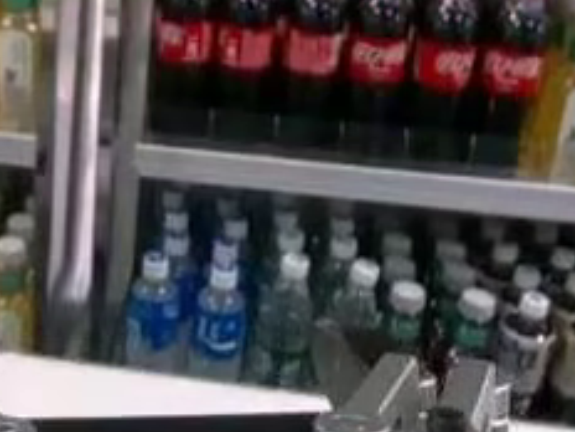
From the camera, how far is the spot at pixel column 187, row 338?
Approximately 102.7 centimetres
Which would the camera see as farther away: the spot at pixel column 78, row 38 or the spot at pixel column 137, row 299?
The spot at pixel column 137, row 299
What is the distance between the camera and the spot at pixel column 385, row 147?
Approximately 96.6 centimetres
I'd like the distance from the camera to the spot at pixel column 425, row 254.
Approximately 116.0 centimetres
How much distance separates the camera from the spot at pixel column 541, row 413?
Approximately 108.2 centimetres
what depth is the spot at pixel column 249, row 286 at
Approximately 105.6 centimetres
Straight-line distance, the spot at pixel column 385, row 147 to the spot at pixel column 78, row 38?
Approximately 38.0 centimetres
